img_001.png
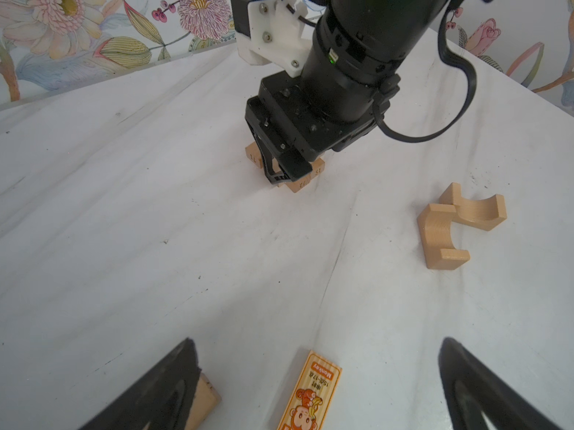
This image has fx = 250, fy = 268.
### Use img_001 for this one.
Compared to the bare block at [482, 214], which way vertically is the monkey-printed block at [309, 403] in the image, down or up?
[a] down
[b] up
a

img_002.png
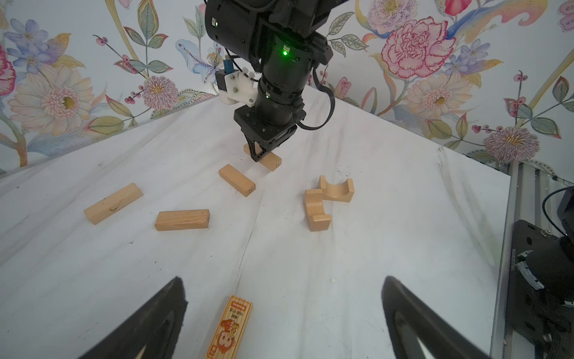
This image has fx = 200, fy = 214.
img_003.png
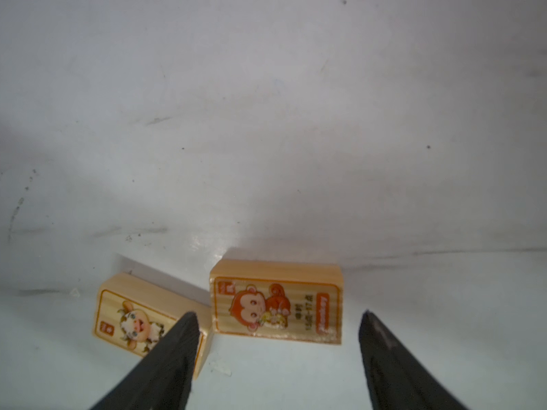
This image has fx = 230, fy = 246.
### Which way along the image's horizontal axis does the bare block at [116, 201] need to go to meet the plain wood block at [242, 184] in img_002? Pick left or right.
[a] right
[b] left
a

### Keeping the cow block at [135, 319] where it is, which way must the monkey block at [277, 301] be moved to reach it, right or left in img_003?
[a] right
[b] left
b

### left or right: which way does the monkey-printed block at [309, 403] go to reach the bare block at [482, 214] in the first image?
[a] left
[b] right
b

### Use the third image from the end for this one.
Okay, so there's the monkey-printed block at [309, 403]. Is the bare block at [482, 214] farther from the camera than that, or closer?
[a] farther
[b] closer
a

